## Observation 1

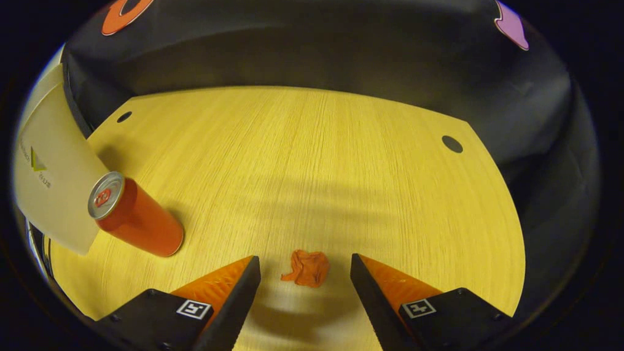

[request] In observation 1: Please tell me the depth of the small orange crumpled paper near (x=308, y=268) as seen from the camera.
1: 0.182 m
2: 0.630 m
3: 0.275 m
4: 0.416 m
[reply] 1
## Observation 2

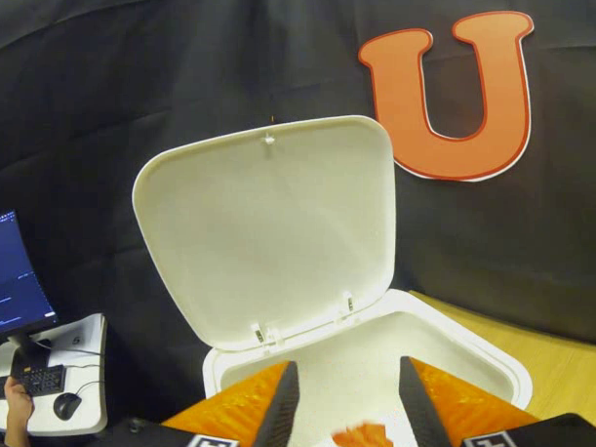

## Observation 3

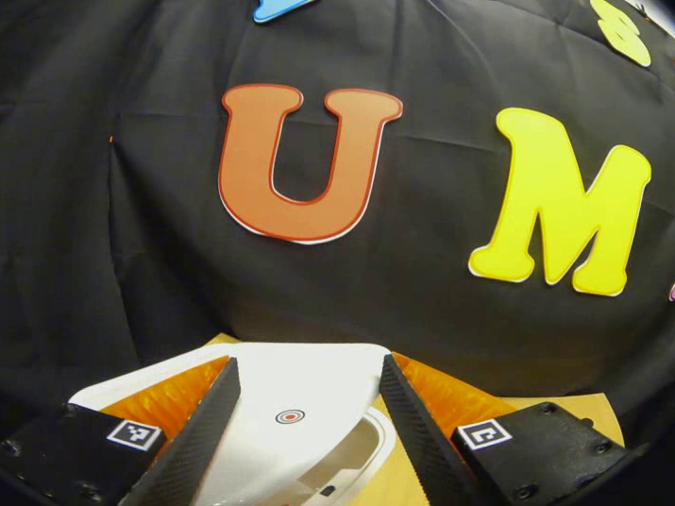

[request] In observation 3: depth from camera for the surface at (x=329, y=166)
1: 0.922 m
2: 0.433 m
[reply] 2
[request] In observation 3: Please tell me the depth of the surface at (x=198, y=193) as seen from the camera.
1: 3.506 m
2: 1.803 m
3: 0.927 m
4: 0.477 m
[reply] 4
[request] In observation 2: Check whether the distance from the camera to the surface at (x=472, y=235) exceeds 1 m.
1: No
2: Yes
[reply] 1
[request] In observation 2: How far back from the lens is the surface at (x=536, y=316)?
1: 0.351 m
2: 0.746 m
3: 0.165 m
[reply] 1
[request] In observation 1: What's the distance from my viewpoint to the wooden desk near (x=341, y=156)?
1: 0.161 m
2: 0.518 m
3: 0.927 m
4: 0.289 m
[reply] 4
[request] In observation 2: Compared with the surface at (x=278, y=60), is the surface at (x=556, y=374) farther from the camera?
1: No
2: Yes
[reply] 1
